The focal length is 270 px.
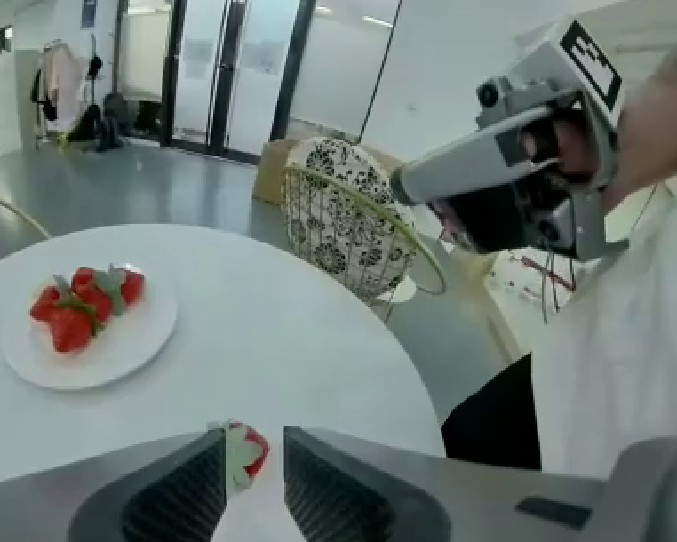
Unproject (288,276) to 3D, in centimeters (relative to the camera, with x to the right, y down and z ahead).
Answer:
(-5.9, 0.6, 32.4)

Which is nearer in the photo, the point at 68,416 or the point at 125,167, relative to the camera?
the point at 68,416

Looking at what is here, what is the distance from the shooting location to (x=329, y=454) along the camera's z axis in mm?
83

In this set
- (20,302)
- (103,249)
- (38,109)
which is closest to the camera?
(20,302)

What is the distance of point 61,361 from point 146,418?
0.080m

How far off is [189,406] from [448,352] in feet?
6.239

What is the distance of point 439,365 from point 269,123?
316.1cm

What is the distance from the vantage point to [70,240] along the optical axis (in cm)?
22.6

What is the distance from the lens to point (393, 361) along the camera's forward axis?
0.879ft

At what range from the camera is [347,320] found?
0.295 m

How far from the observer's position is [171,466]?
5.9cm

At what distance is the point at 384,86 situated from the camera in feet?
9.046

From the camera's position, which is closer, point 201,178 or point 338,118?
point 201,178

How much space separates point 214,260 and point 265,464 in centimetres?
23.5

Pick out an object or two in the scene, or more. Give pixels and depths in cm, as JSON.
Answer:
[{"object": "strawberry", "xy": [246, 454], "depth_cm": 11.7}]

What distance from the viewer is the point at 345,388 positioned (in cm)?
21.8

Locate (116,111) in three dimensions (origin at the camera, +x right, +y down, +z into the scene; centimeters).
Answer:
(-270.1, -223.9, 249.3)

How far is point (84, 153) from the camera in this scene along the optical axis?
2239 mm
